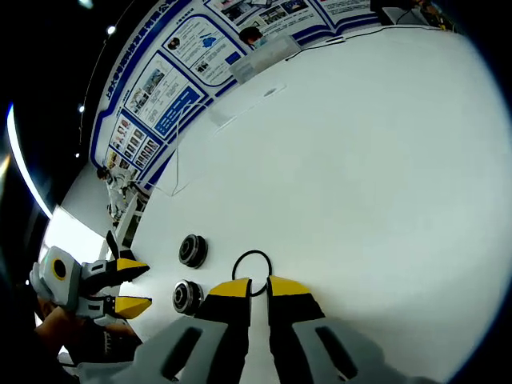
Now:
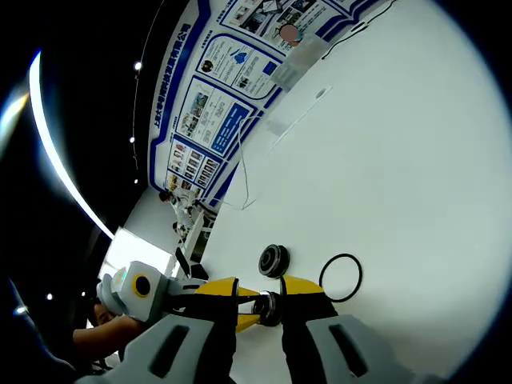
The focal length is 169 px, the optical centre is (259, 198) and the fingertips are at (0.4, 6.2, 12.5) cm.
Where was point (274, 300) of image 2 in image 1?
[192, 290]
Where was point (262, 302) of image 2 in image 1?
[180, 291]
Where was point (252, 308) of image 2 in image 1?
[173, 297]
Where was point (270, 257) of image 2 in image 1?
[189, 246]
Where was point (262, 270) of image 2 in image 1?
[182, 258]
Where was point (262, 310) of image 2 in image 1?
[181, 299]
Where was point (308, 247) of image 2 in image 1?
[224, 240]
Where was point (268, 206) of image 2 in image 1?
[194, 196]
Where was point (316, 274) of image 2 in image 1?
[230, 267]
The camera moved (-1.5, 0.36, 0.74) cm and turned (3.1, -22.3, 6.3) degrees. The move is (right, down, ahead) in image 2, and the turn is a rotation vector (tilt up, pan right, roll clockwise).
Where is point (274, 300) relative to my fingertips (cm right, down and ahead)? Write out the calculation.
In image 1: (192, 290)
Lens distortion: too large to triangulate
Depth by eye ~ 15.4 cm
Right of the camera ~ 1.6 cm
Down from the camera ~ 10.8 cm
From the fingertips = (right, down, depth) - fingertips = (1.6, 10.8, 15.4) - (0.4, 6.2, 12.5) = (1.2, 4.6, 2.9) cm
Between the fingers? no
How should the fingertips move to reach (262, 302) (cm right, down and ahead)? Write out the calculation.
In image 1: (180, 291)
Lens distortion: too large to triangulate
Depth by eye ~ 16.1 cm
Right of the camera ~ 0.3 cm
Down from the camera ~ 11.5 cm
From the fingertips = (right, down, depth) - fingertips = (0.3, 11.5, 16.1) - (0.4, 6.2, 12.5) = (-0.1, 5.3, 3.6) cm
Between the fingers? no
